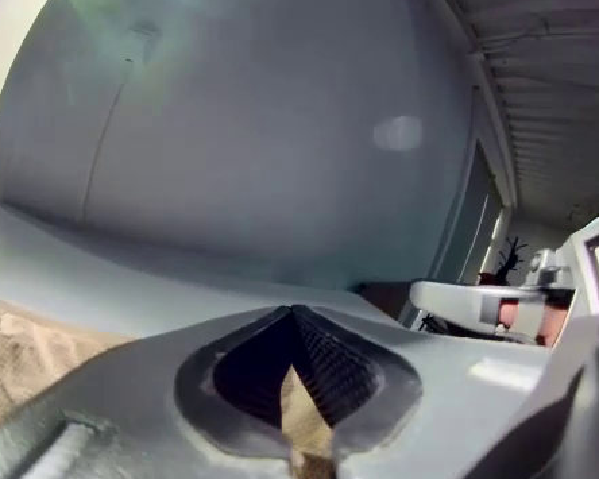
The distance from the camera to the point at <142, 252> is 0.43 m.
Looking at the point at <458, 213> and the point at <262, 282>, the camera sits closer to the point at <262, 282>.
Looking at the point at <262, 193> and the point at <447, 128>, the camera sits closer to the point at <262, 193>.
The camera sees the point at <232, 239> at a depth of 0.59 m.
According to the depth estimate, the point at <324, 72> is 0.53 m from the camera.
